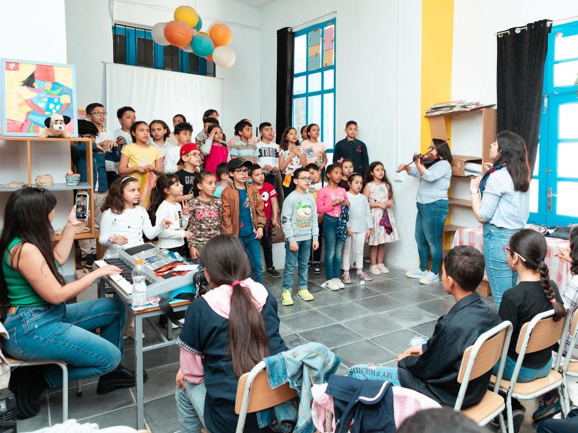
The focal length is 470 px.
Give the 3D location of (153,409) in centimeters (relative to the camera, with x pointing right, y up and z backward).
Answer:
(-73, -105, -256)

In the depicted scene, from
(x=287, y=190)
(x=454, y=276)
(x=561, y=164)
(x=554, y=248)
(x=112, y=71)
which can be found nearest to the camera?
(x=454, y=276)

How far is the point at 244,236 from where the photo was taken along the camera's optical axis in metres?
4.17

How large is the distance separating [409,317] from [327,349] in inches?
101

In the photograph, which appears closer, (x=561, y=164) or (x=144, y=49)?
(x=561, y=164)

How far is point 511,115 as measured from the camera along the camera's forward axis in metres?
4.79

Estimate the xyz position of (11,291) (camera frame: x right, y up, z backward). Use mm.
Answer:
(-1318, -358, -2269)

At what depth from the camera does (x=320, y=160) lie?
20.4 feet

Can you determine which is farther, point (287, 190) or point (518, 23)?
point (287, 190)

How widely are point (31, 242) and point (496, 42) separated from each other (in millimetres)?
4820

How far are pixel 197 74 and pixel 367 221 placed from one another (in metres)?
4.80

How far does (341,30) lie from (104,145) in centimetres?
368

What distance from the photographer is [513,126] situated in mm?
4779

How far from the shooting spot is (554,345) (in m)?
2.26

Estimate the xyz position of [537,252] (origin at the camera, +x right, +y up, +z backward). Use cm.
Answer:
(118, -17, -220)

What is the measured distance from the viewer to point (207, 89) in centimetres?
834

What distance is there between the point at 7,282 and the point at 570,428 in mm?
2428

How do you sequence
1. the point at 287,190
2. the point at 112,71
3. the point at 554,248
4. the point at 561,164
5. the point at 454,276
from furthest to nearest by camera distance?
the point at 112,71, the point at 287,190, the point at 561,164, the point at 554,248, the point at 454,276

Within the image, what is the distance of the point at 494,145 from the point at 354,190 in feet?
6.54

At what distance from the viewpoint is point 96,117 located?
16.7 feet

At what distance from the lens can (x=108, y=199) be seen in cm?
341

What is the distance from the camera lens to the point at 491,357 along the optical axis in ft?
5.86

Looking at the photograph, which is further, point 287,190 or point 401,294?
point 287,190
